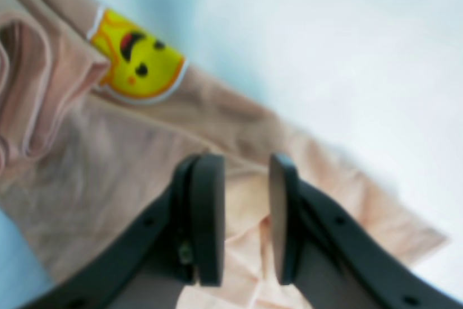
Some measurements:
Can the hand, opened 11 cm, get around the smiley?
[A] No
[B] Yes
[B]

